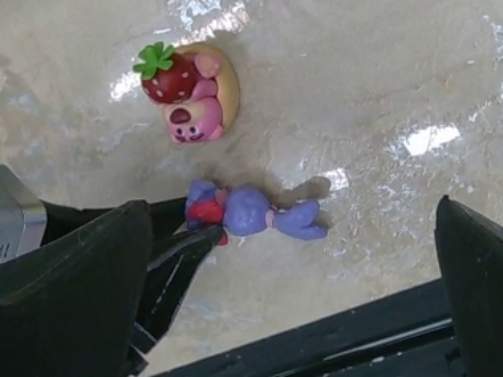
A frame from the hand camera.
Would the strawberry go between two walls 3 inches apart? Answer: Yes.
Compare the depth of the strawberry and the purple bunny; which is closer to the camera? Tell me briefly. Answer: The strawberry, I think.
